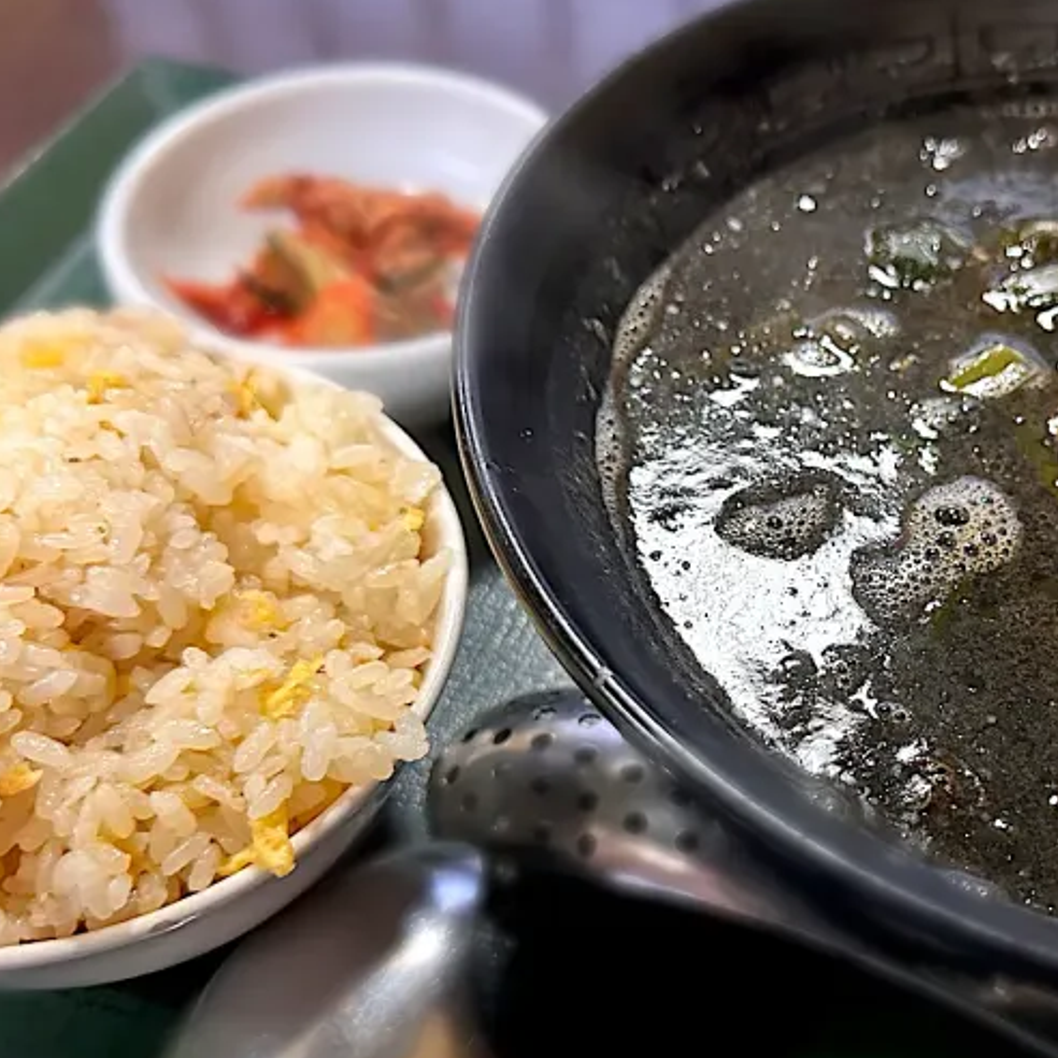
Which sits in front relative to the camera, the small white dish located at column 317, row 140 or the metal spoon located at column 712, row 871?
=> The metal spoon.
From this vantage point, how far off is the point at column 899, row 403? I need it in centimetres. A rough figure will do.
=> Its depth is about 31 centimetres.
Depth to the point at column 882, row 476, please. I need it in centimetres. A rough figure will do.
=> That's 30 centimetres.
The point at column 287, row 231 vs the point at column 459, row 33: is the first one farther from the camera? (yes/no)
=> no
How far do you reckon the point at column 882, row 476 is from the small white dish located at column 317, row 140? I need it in centimetres. A rough figure will do.
=> Straight line: 21 centimetres.
